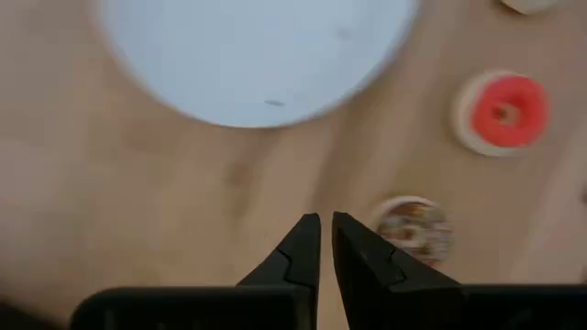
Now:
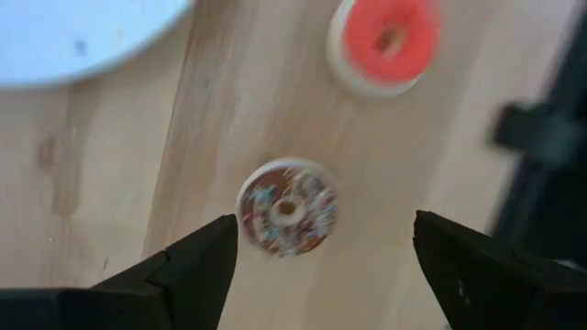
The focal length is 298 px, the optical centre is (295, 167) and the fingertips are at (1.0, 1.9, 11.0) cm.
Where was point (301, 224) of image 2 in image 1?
[421, 247]
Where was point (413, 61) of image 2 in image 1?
[524, 134]
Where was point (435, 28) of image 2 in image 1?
[545, 113]
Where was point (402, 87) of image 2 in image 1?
[512, 152]
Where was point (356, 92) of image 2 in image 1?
[472, 151]
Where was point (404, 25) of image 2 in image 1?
[519, 108]
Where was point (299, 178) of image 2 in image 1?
[422, 213]
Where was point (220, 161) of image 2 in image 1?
[357, 193]
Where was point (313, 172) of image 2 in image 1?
[433, 210]
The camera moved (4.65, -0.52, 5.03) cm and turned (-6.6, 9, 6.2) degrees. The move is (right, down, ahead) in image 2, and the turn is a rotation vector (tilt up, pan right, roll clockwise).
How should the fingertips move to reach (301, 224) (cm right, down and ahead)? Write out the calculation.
Same point in image 1: (421, 247)
Lens distortion: small
With the camera's turn undone = (421, 247) rotated by (6.6, -9, -6.2) degrees = (372, 197)
Shift in x = 372 − 301 = 71 px
Pixels from centre = 372 − 295 = 77 px
Depth = (focal length × move right − pixels from centre × move ahead) ÷ shift = (298 × 4.65 − 77 × 5.03) ÷ 71 = (1385.7 − 387.31) ÷ 71 = 998.39 ÷ 71 = 14.1 cm
Right of the camera = (x − centre x) × depth ÷ focal length = (301 − 295) × 14.1 ÷ 298 = 0.3 cm
Down from the camera = (y − centre y) × depth ÷ focal length = (224 − 167) × 14.1 ÷ 298 = 2.7 cm
From the fingertips = (right, down, depth) − fingertips = (0.3, 2.7, 14.1) − (1.0, 1.9, 11.0) = (-0.7, 0.8, 3.1) cm
Would closing now pinch that exact spot? no
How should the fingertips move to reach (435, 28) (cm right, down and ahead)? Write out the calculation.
Same point in image 1: (545, 113)
Lens distortion: small, but the shift is too small to rely on once the turn is undone
Estimated depth ≈ 12.4 cm
Right of the camera = (x − centre x) × depth ÷ focal length = (435 − 295) × 12.4 ÷ 298 = 5.8 cm
Down from the camera = (y − centre y) × depth ÷ focal length = (28 − 167) × 12.4 ÷ 298 = -5.8 cm
From the fingertips = (right, down, depth) − fingertips = (5.8, -5.8, 12.4) − (1.0, 1.9, 11.0) = (4.8, -7.7, 1.4) cm
Would closing now pinch that exact spot? no
